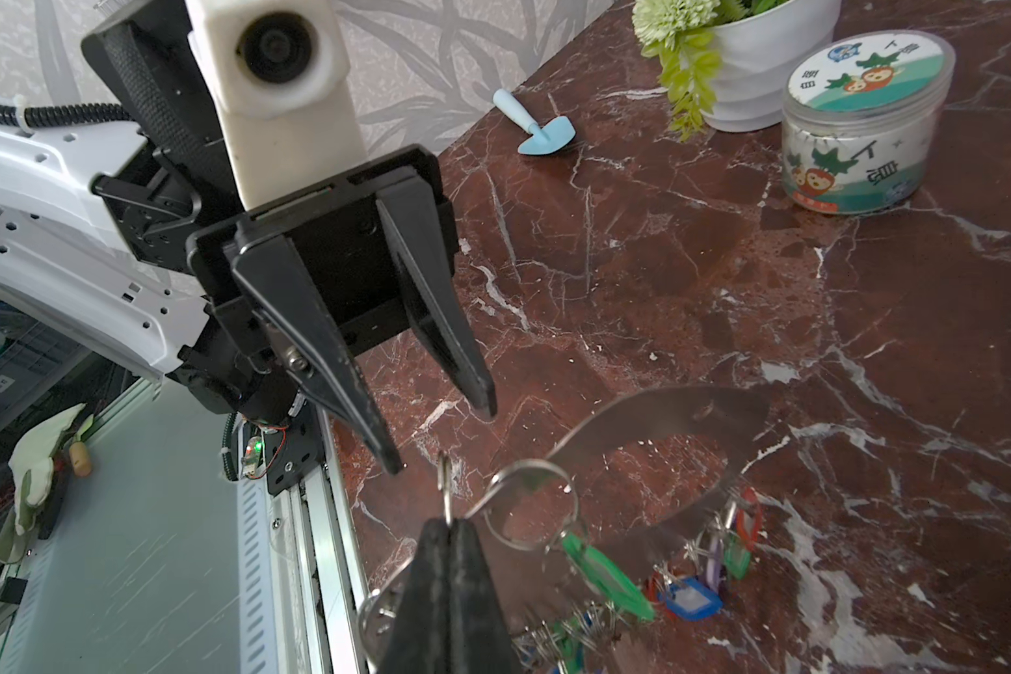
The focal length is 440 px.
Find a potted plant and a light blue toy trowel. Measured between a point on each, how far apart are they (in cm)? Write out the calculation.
Potted plant: at (738, 2), depth ~ 34.3 cm
Light blue toy trowel: at (552, 135), depth ~ 57.0 cm
Difference across the image ~ 9.3 cm
Depth difference = 57.0 - 34.3 = 22.7 cm
Distance = sqrt(difference across the image**2 + depth difference**2) = sqrt(9.3**2 + 22.7**2) = 24.5 cm
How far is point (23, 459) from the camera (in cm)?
72.7
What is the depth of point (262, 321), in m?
0.165
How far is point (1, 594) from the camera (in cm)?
59.0
